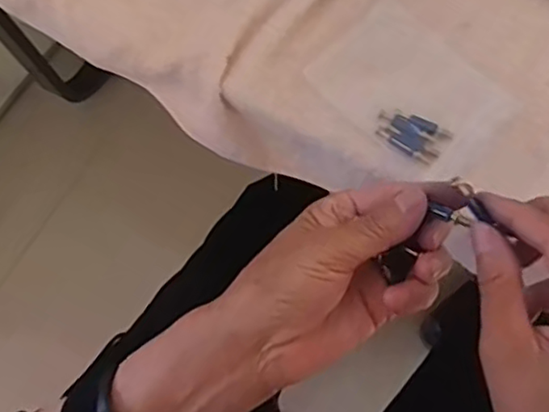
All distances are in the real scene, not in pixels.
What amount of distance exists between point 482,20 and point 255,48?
15.5cm

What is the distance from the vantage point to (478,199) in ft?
0.899

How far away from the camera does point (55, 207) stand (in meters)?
1.257

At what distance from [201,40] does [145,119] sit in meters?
0.884

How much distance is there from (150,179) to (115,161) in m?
0.076

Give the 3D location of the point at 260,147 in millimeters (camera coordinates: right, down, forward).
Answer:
(-9, -43, 455)

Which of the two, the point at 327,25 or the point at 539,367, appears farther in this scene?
the point at 327,25

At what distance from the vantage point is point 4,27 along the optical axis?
1.007m

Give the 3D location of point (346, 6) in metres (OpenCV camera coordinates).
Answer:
(0.049, -0.136, 0.415)

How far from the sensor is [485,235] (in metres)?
0.271

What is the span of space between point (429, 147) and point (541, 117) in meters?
0.074

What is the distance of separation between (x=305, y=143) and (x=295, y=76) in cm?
4.5

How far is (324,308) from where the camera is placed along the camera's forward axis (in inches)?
11.82

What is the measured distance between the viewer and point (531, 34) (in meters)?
0.400

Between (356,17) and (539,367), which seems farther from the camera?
(356,17)

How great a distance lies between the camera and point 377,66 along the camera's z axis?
1.321ft

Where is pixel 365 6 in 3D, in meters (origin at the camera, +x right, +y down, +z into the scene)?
(0.062, -0.136, 0.413)

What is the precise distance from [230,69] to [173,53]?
0.041 meters

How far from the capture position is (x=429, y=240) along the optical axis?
0.306 metres

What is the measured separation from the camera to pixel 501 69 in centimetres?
39.2
